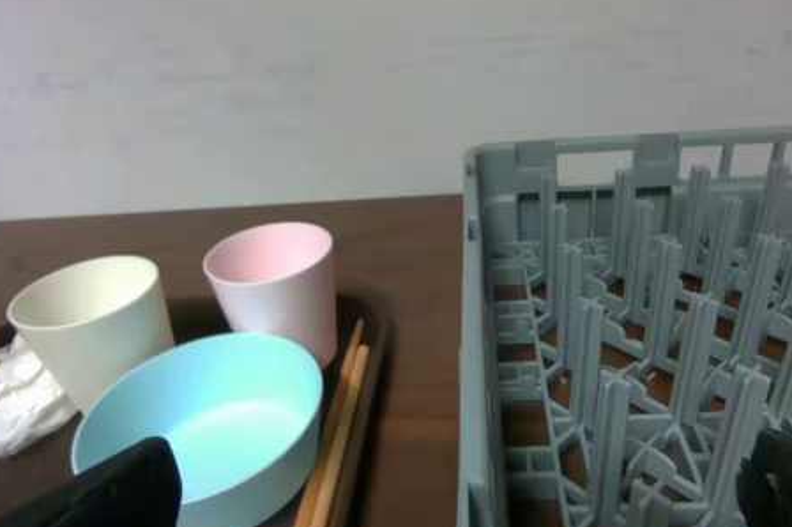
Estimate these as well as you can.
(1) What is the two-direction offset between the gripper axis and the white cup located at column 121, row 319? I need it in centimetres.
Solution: Go 17.7cm left and 7.7cm down.
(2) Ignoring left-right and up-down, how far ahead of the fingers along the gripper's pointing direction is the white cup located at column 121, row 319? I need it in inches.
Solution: About 7.7in, forward only.
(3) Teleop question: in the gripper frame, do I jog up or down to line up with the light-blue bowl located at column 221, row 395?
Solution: Shift down.
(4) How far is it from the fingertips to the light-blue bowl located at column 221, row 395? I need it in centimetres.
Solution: Approximately 27.7cm.
